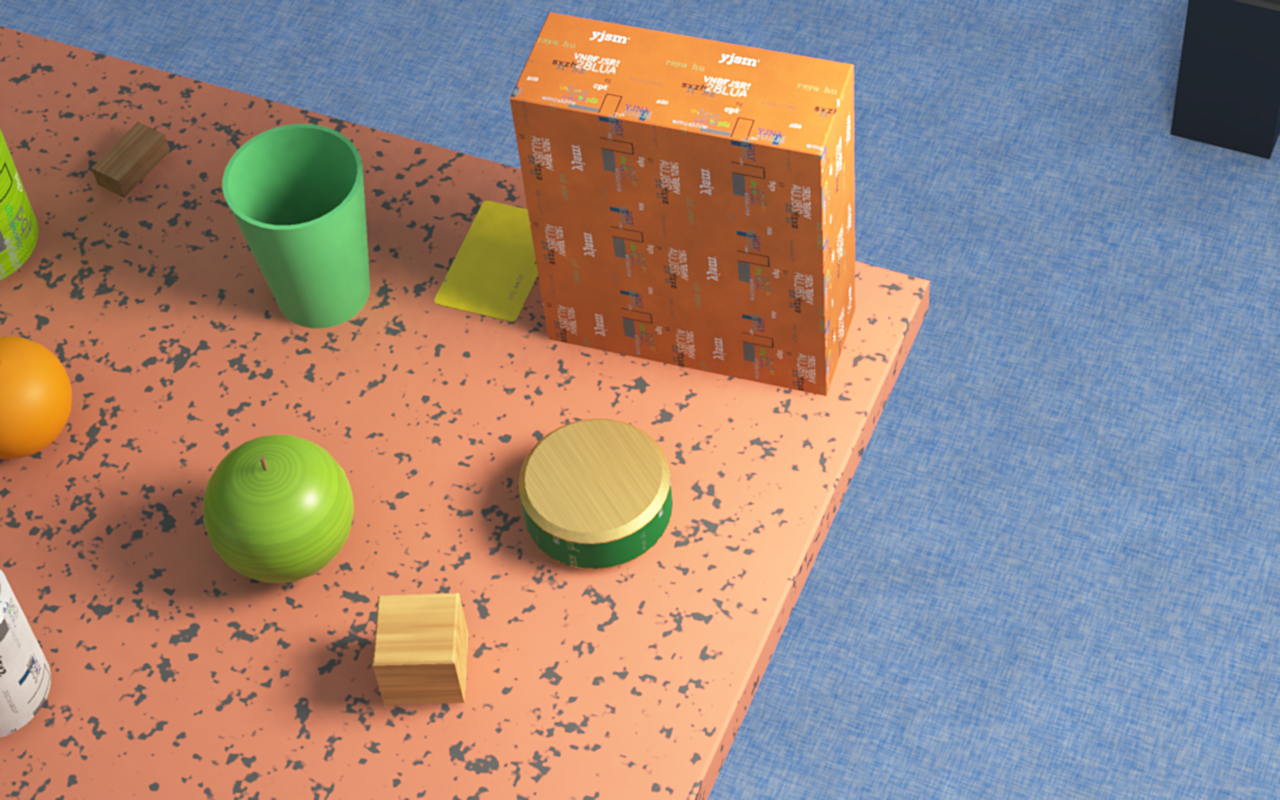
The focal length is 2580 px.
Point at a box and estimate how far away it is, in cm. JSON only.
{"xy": [690, 199], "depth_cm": 140.0}
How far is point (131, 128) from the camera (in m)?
1.654
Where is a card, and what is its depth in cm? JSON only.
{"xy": [492, 265], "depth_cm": 158.3}
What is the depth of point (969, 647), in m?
2.484
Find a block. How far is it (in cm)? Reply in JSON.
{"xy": [420, 649], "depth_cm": 137.1}
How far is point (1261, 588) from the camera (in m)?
2.500
